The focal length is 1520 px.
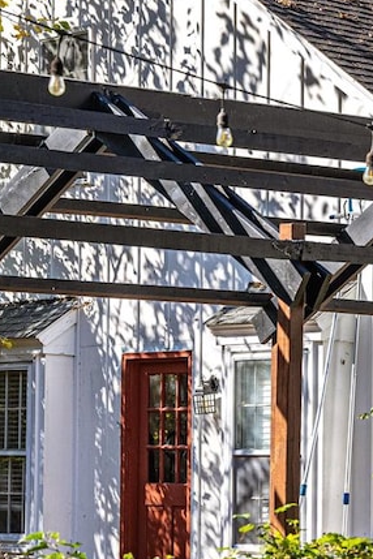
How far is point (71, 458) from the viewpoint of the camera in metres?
14.3

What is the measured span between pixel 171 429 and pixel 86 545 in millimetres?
1465

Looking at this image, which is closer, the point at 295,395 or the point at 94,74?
the point at 295,395

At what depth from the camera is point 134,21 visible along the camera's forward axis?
14.2m

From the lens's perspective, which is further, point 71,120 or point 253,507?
point 253,507

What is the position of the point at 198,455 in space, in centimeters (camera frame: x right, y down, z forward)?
(11, 151, 1301)

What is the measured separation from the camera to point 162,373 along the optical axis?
1367cm

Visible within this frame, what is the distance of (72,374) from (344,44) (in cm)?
421

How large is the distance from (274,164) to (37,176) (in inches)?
84.8

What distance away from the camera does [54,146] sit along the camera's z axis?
300 inches

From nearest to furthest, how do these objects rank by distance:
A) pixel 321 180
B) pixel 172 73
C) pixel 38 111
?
pixel 38 111
pixel 321 180
pixel 172 73

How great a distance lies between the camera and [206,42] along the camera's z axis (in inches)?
529

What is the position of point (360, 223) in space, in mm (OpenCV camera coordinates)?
(1023, -330, 8901)

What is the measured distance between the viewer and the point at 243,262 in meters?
8.83

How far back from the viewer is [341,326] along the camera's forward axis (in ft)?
38.9

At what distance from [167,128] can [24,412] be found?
7788 millimetres

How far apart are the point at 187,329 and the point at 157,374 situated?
65 cm

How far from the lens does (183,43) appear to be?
13.7 meters

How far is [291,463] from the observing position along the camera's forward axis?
8.08 meters

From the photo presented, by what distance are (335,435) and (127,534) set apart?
277 cm

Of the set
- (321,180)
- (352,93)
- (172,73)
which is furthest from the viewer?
(172,73)

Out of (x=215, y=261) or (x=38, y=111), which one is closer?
(x=38, y=111)

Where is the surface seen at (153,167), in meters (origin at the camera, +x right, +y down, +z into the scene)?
(-0.15, -0.52, 7.01)
